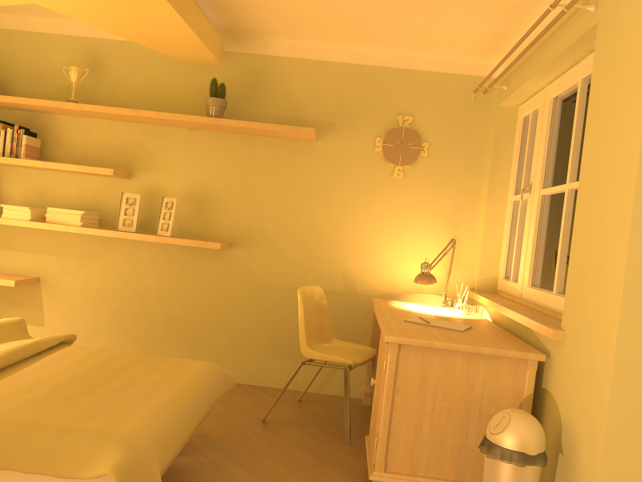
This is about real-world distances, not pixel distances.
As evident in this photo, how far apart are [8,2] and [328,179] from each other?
6.93ft

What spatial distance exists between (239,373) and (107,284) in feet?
3.69

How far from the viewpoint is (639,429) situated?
1.82 meters

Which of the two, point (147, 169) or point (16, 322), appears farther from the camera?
point (147, 169)

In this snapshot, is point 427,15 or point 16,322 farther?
point 427,15

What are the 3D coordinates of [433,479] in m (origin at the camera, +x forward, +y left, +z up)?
(2.38, -0.48, -1.02)

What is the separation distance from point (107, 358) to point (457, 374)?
1.60 m

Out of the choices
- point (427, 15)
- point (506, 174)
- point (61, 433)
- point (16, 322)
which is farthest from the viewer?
point (506, 174)

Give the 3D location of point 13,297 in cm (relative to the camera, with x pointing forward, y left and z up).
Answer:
(397, 220, -41)

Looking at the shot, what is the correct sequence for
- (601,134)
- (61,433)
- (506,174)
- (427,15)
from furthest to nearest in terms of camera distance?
(506,174)
(427,15)
(601,134)
(61,433)

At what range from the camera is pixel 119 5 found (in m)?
2.83

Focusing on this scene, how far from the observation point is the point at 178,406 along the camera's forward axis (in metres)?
2.10

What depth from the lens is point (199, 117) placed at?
359cm

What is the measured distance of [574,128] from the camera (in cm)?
273

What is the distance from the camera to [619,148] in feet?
6.42

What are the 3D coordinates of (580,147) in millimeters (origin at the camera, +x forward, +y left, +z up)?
(2674, -1250, 448)

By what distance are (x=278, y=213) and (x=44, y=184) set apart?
169 centimetres

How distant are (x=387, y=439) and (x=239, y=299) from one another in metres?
1.78

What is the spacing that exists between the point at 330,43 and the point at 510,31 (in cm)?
119

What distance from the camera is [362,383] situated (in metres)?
3.86

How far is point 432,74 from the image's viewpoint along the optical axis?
3.82 metres

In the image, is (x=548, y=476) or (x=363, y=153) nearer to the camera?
(x=548, y=476)

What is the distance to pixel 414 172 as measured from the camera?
12.6 ft
